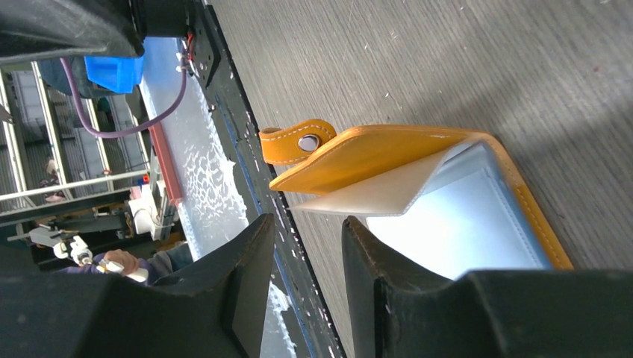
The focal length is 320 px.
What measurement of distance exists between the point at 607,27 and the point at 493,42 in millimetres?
39

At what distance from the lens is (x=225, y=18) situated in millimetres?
365

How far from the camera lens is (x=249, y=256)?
9.3cm

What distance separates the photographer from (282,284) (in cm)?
38.3

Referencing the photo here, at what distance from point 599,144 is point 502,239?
55 millimetres

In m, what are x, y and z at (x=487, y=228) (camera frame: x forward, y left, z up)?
(0.159, -0.086, -0.023)

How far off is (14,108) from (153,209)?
3766 millimetres

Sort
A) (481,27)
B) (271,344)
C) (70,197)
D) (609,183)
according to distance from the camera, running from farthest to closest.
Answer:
(70,197) > (271,344) > (481,27) > (609,183)

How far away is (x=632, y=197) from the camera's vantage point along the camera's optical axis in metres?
0.115

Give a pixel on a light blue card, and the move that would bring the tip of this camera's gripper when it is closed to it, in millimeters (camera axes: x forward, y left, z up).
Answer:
(463,224), offset (21, -83, -4)

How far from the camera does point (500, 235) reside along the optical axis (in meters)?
0.153

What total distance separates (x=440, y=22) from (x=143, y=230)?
108.1 cm

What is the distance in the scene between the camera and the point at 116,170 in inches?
145.85

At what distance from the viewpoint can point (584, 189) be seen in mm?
126

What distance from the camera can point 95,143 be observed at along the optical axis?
3.684m

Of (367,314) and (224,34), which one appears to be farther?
(224,34)

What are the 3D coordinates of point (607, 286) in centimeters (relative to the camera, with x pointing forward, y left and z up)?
(3.3, -3.0, -1.1)

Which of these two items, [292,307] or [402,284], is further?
[292,307]
